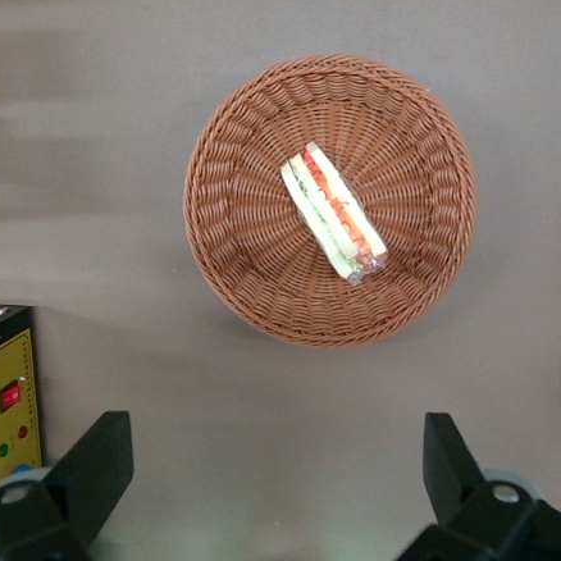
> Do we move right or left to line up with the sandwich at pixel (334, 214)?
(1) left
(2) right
(2) right
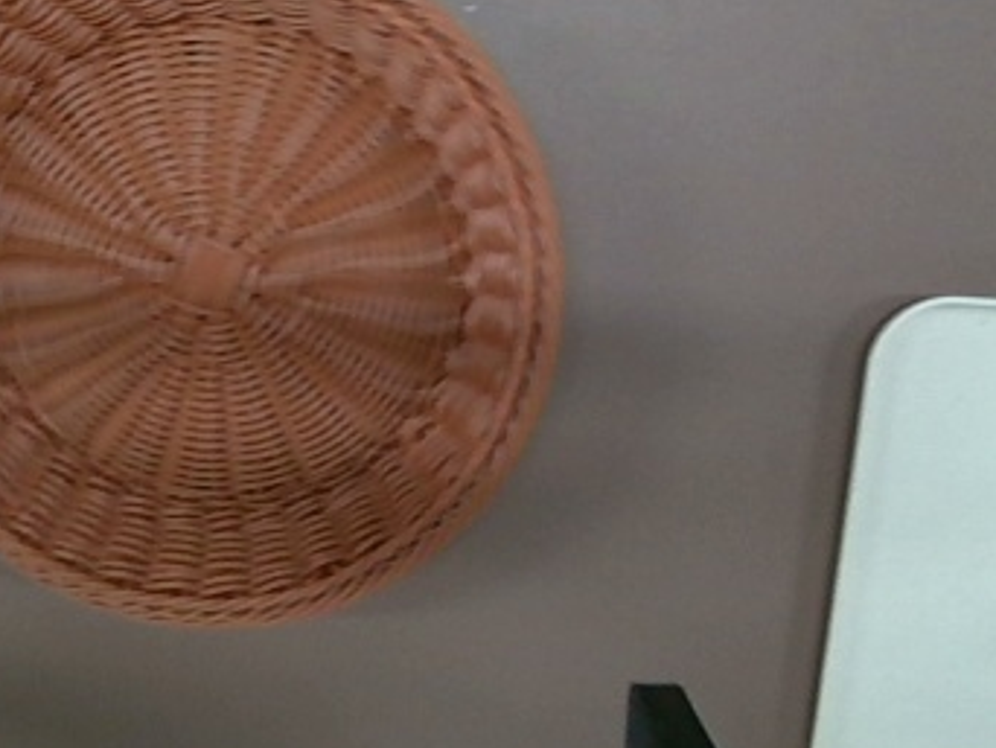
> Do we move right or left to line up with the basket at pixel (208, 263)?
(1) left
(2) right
(1) left
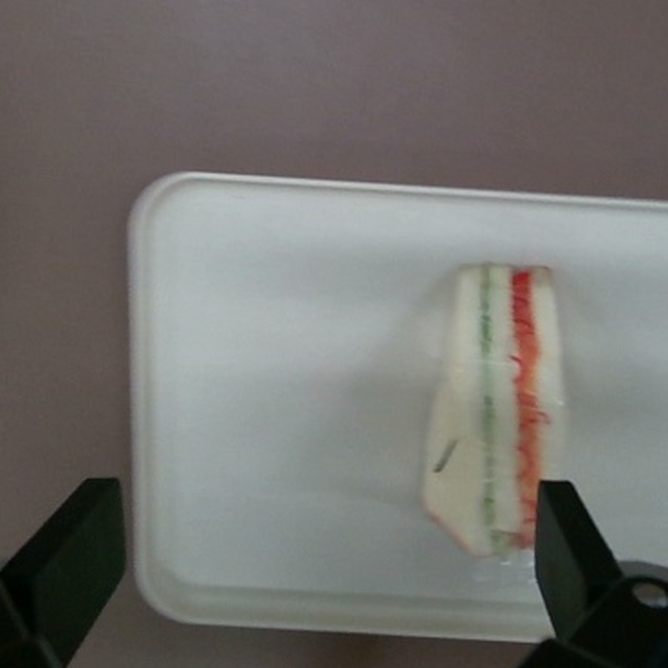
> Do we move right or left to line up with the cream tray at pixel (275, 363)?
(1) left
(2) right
(1) left
